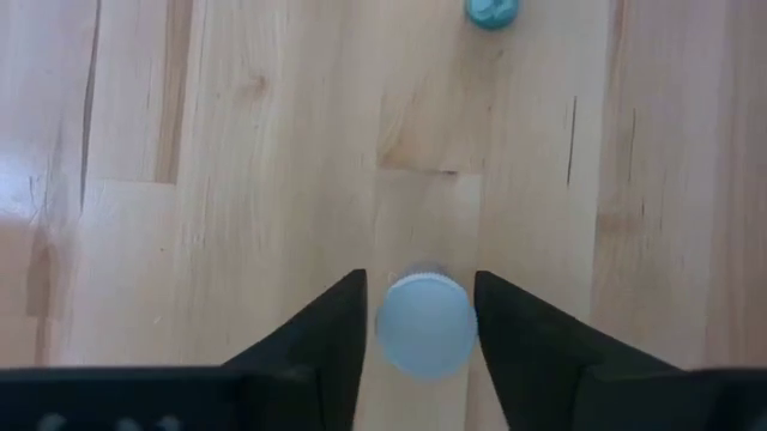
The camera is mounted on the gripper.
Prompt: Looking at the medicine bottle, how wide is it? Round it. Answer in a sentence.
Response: The width of the medicine bottle is 3 cm.

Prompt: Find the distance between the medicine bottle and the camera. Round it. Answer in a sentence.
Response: Along the camera's viewing axis, the medicine bottle is 10 cm out.

